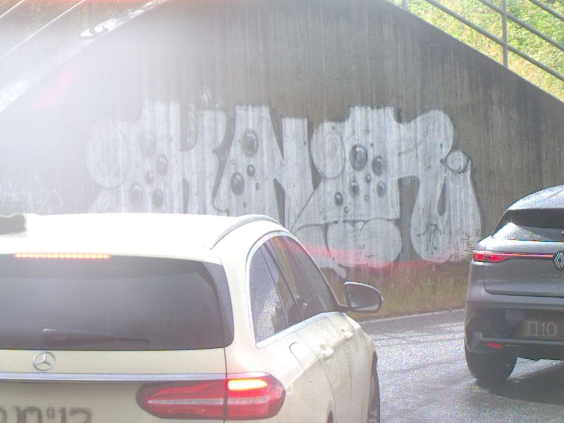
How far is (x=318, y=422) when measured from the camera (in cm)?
723

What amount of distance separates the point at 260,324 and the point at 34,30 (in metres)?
14.3

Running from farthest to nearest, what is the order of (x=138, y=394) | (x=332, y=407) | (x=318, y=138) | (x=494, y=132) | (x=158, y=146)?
(x=494, y=132) → (x=318, y=138) → (x=158, y=146) → (x=332, y=407) → (x=138, y=394)

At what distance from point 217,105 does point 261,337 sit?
47.1ft

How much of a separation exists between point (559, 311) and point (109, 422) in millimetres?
7694

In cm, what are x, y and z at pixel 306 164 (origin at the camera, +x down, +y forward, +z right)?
(-53, 2254, 28)

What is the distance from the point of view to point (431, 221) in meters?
24.1

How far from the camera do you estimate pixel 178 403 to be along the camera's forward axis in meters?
6.77

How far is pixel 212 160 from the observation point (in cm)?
2135

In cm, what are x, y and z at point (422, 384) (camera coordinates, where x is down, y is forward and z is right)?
(131, 1505, 108)

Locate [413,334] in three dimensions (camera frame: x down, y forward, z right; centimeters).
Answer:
(115, 1854, 124)

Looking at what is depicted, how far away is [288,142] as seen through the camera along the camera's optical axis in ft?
73.5

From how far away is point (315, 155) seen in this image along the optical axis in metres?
22.6

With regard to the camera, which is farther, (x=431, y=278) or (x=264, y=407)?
(x=431, y=278)

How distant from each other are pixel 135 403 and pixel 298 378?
2.31 ft

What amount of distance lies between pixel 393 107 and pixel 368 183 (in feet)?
3.43

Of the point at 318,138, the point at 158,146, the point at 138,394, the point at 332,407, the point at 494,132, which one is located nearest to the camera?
the point at 138,394

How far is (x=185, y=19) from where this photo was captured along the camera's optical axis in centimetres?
2108

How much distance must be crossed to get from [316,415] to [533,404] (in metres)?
7.02

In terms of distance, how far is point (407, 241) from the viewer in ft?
77.9

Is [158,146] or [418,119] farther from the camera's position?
[418,119]

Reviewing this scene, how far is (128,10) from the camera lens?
21.5 meters
